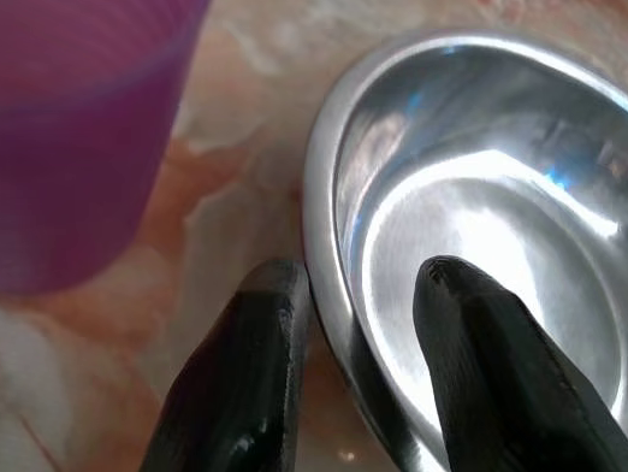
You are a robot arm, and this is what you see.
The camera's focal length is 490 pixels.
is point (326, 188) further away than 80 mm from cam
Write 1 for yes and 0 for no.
1
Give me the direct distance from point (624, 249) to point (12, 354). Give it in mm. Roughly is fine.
212
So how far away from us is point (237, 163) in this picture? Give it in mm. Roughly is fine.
166
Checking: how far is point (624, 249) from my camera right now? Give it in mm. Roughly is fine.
191
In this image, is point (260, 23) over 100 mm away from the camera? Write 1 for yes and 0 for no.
1
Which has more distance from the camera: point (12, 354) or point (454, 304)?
point (12, 354)
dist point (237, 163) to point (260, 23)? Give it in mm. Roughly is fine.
74
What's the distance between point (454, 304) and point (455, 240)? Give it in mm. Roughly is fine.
104
